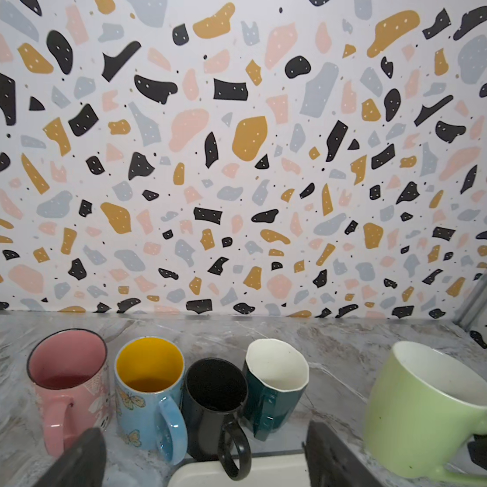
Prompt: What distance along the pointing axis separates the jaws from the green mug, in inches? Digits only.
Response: 4.5

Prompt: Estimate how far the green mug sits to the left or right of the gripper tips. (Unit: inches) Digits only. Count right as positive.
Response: 7.4

